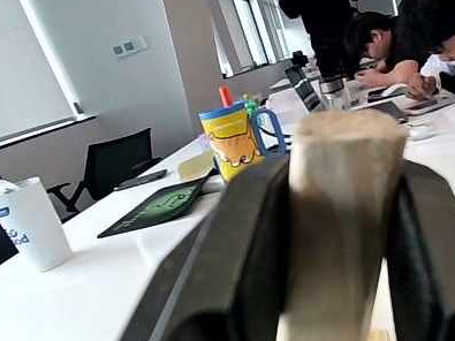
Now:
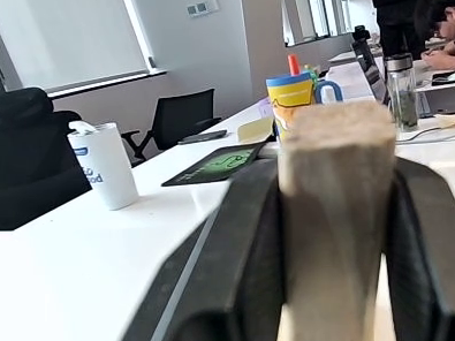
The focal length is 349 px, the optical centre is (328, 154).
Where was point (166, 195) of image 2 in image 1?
[104, 246]
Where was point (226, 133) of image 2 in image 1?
[166, 172]
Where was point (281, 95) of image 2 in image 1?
[216, 127]
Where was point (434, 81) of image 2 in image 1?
[370, 98]
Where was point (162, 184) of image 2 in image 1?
[99, 236]
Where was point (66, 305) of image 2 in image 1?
out of view
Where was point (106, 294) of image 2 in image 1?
out of view
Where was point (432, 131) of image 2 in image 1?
hidden
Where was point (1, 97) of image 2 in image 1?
out of view
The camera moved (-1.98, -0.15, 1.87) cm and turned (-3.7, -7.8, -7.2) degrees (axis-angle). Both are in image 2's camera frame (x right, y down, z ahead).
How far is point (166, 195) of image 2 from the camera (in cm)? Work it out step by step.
Match in image 1: (104, 246)
Lens distortion: small
Corrected for the turn = (104, 246) rotated by (3.7, 7.8, 7.2) degrees = (161, 193)
Parallax in x = 161 - 166 = -5 px, too small to triangulate
Depth by eye ~ 74.6 cm
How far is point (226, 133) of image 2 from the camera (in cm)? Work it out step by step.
Match in image 1: (166, 172)
Lens distortion: small
Corrected for the turn = (166, 172) rotated by (3.7, 7.8, 7.2) degrees = (221, 133)
Parallax in x = 221 - 226 = -5 px, too small to triangulate
Depth by eye ~ 122.6 cm
